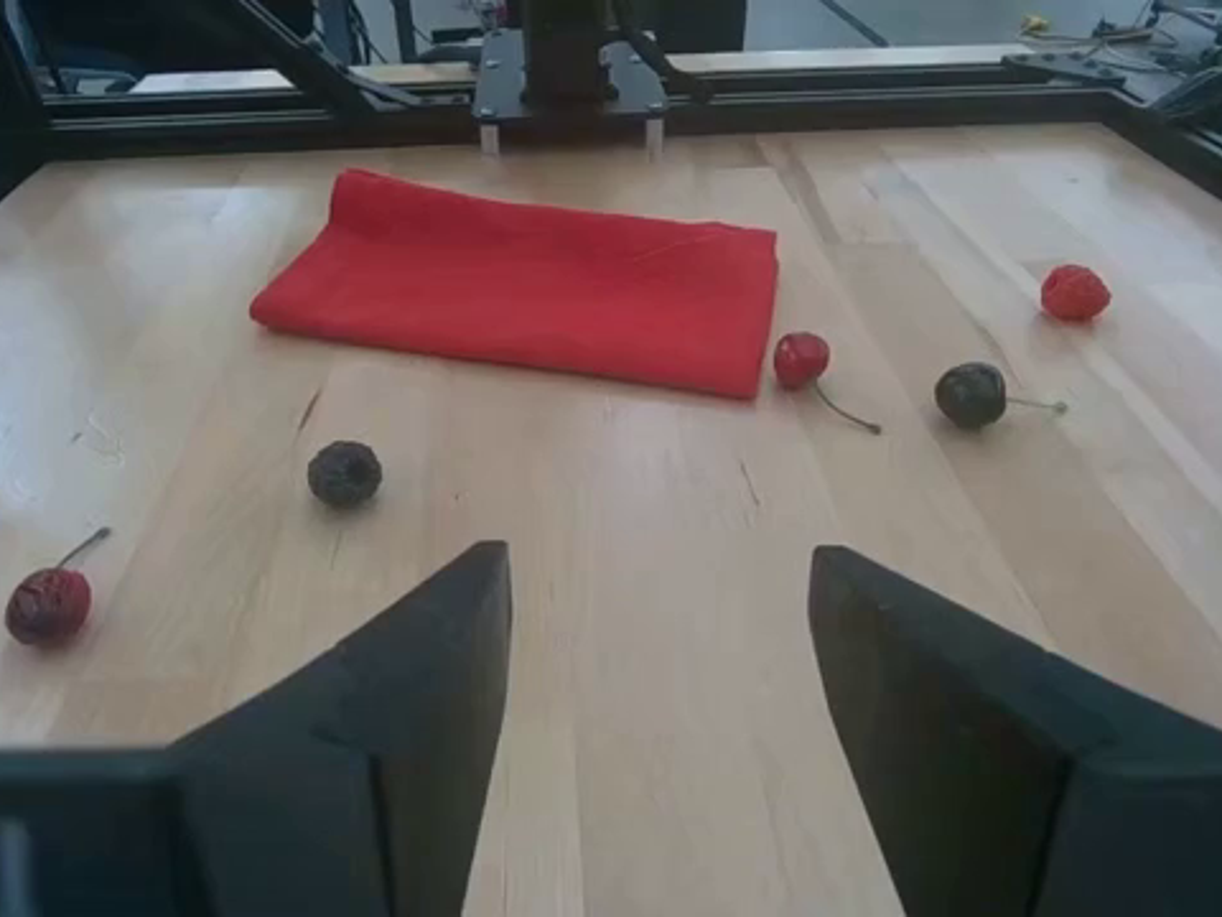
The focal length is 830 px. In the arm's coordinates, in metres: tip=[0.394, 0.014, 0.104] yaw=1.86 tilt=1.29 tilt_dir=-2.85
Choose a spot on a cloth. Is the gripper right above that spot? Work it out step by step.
Cloth: at (436, 271)
Where the gripper would land: below the picture
Error right in the picture ≈ -0.088 m
Error up in the picture ≈ 0.294 m
Picture right, in the arm's axes = (cos(yaw), sin(yaw)) = (cos(1.86), sin(1.86)) = (-0.285, 0.958)
Picture up, in the arm's axes = (-sin(yaw), cos(yaw)) = (-0.958, -0.285)
Move = error right * picture right + error up * picture up = -0.088 * (-0.285, 0.958) + 0.294 * (-0.958, -0.285) = (-0.257, -0.168) m
Goal = tip + move = (0.394, 0.014) + (-0.257, -0.168) = (0.137, -0.154) m
Distance to move = sqrt((-0.257)^2 + (-0.168)^2) = 0.307 m
Lined up (within 0.02 m)? 0.307 >= 0.02, so no
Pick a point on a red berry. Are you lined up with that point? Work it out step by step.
Red berry: at (1078, 296)
Where the gripper would land: below the picture
Error right in the picture ≈ 0.205 m
Error up in the picture ≈ 0.264 m
Picture right, in the arm's axes = (cos(yaw), sin(yaw)) = (cos(1.86), sin(1.86)) = (-0.285, 0.958)
Picture up, in the arm's axes = (-sin(yaw), cos(yaw)) = (-0.958, -0.285)
Move = error right * picture right + error up * picture up = 0.205 * (-0.285, 0.958) + 0.264 * (-0.958, -0.285) = (-0.311, 0.121) m
Goal = tip + move = (0.394, 0.014) + (-0.311, 0.121) = (0.083, 0.135) m
Distance to move = sqrt((-0.311)^2 + 0.121^2) = 0.334 m
Lined up (within 0.02 m)? 0.334 >= 0.02, so no
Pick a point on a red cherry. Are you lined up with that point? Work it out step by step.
Red cherry: at (47, 612)
Where the gripper would land: below the picture
Error right in the picture ≈ -0.173 m
Error up in the picture ≈ 0.089 m
Picture right, in the arm's axes = (cos(yaw), sin(yaw)) = (cos(1.86), sin(1.86)) = (-0.285, 0.958)
Picture up, in the arm's axes = (-sin(yaw), cos(yaw)) = (-0.958, -0.285)
Move = error right * picture right + error up * picture up = -0.173 * (-0.285, 0.958) + 0.089 * (-0.958, -0.285) = (-0.036, -0.191) m
Goal = tip + move = (0.394, 0.014) + (-0.036, -0.191) = (0.358, -0.177) m
Distance to move = sqrt((-0.036)^2 + (-0.191)^2) = 0.194 m
Lined up (within 0.02 m)? 0.194 >= 0.02, so no
